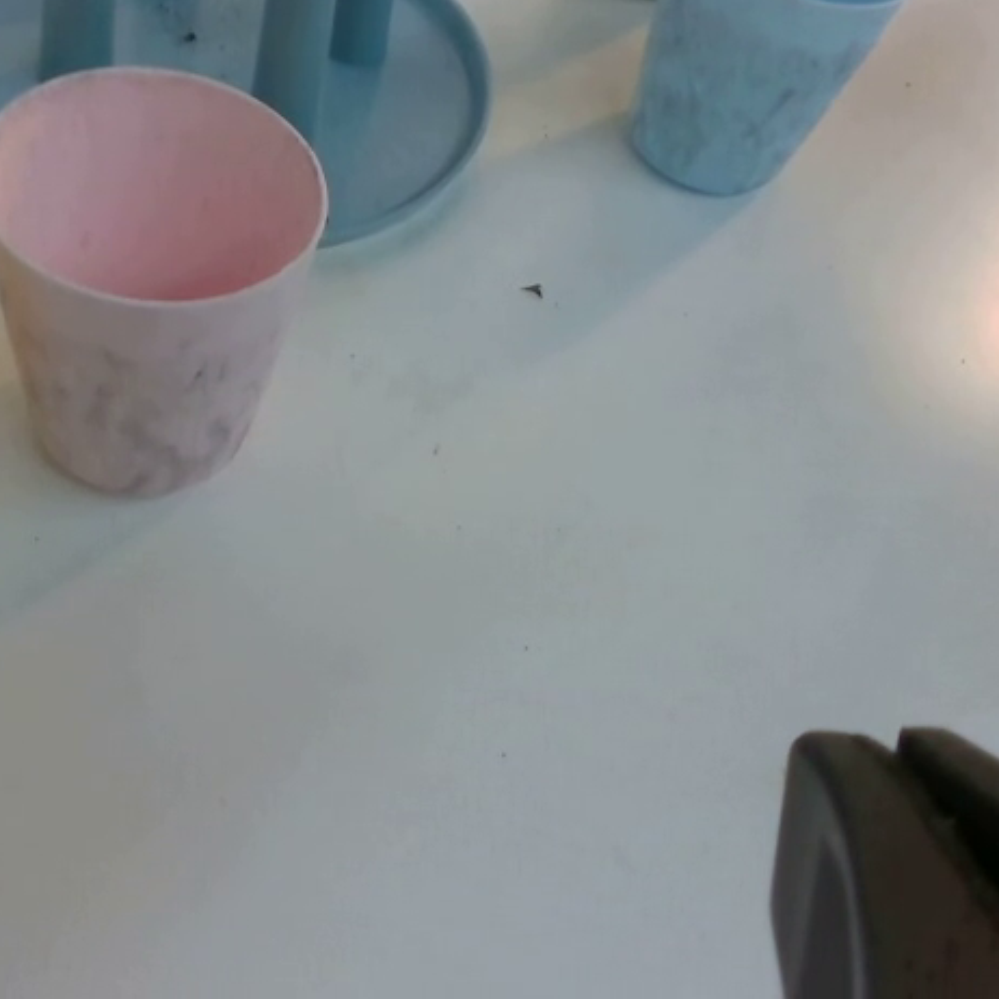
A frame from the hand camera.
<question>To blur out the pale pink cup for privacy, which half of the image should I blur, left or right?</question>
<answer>left</answer>
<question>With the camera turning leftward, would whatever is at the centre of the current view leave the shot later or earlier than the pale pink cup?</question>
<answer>earlier</answer>
